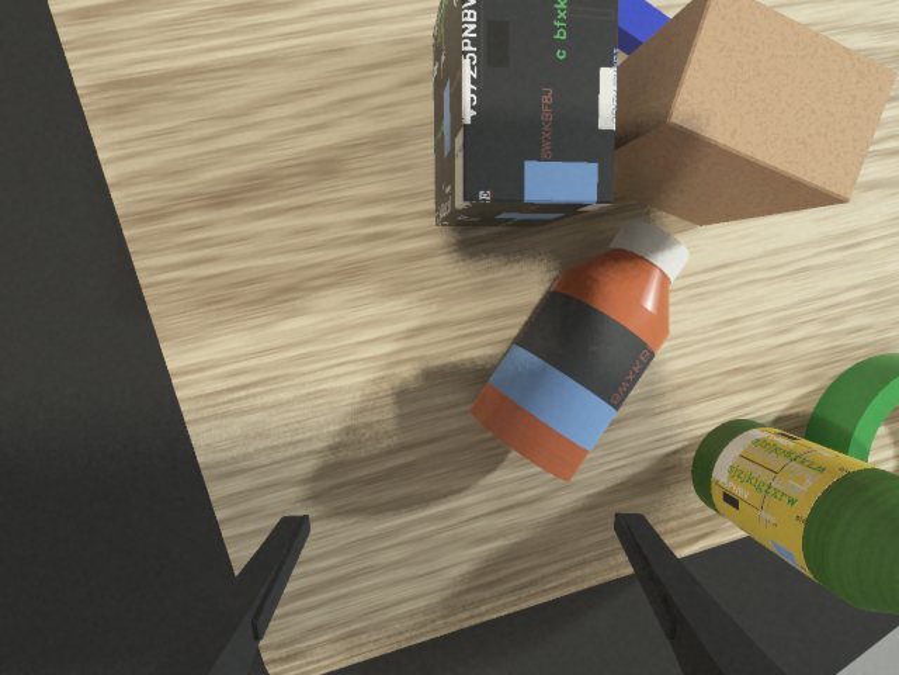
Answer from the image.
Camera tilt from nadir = 11°
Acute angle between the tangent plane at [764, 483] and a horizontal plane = 90°
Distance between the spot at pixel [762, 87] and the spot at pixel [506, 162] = 84 mm
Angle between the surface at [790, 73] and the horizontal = 0°
